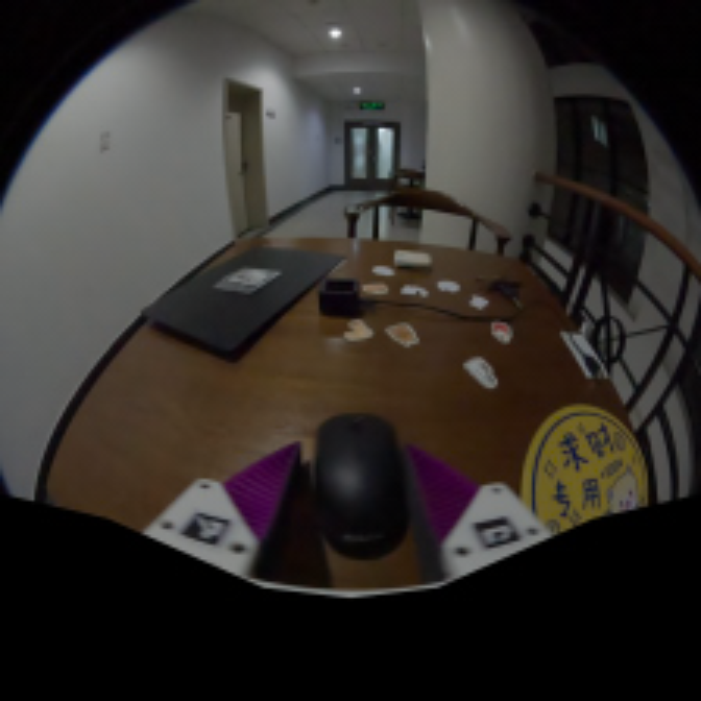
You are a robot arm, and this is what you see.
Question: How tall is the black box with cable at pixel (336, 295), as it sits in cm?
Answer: 3.2

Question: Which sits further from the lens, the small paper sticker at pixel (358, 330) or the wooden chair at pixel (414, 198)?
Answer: wooden chair

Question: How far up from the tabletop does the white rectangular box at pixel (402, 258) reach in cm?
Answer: 2.0

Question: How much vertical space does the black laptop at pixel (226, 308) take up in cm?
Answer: 1.9

